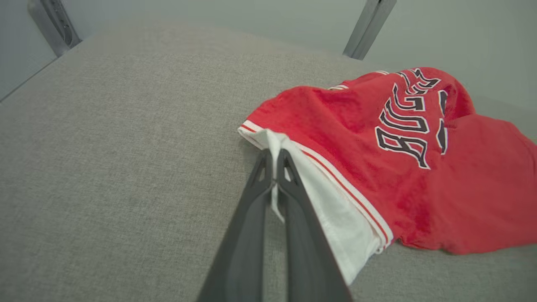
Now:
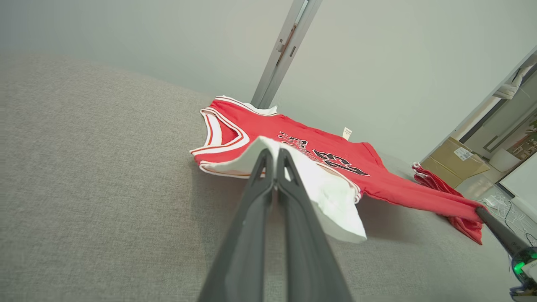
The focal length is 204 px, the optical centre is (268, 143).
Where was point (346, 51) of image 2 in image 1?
out of view
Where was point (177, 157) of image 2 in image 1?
hidden
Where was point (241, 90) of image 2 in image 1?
[335, 36]
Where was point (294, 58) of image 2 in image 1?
out of view
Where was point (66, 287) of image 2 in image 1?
[201, 266]
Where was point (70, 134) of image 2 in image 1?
[183, 103]
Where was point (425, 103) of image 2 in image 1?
out of view
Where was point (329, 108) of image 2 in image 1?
[453, 51]
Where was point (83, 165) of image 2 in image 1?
[200, 137]
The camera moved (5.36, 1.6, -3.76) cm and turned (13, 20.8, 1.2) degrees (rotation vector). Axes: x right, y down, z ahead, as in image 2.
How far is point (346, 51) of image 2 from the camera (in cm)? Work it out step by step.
Match in image 1: out of view, so can't triangulate
Depth ≈ 72.0 cm
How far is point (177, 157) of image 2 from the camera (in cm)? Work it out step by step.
Match in image 1: hidden, so can't triangulate
Depth ≈ 25.9 cm
